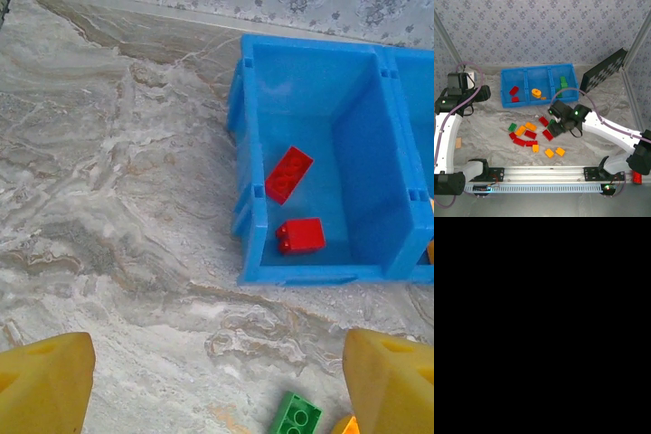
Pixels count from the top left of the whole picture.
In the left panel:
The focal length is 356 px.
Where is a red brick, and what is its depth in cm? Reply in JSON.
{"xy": [300, 235], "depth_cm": 37.3}
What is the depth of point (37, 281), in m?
0.358
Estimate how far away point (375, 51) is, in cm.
36.5
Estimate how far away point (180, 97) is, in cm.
45.2
